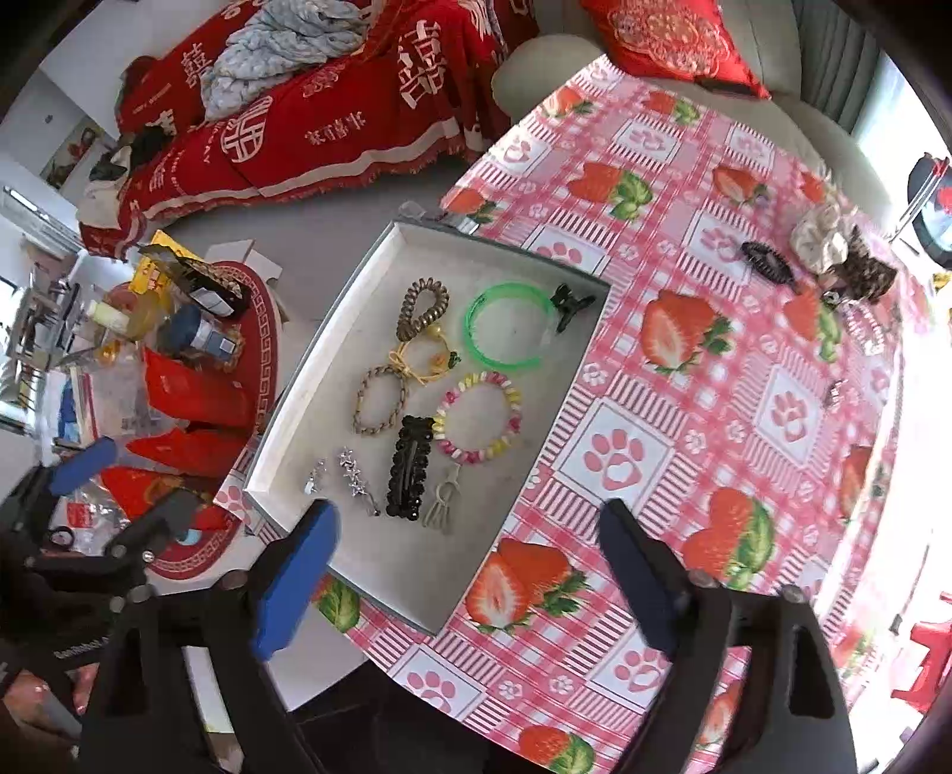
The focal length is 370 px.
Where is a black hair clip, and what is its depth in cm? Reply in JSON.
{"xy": [409, 468], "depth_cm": 27.5}
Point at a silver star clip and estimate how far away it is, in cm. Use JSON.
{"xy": [354, 477], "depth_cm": 28.6}
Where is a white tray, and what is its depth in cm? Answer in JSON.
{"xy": [334, 381], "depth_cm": 31.8}
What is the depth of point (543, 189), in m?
0.328
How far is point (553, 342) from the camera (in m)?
0.277
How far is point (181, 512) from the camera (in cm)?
12.1
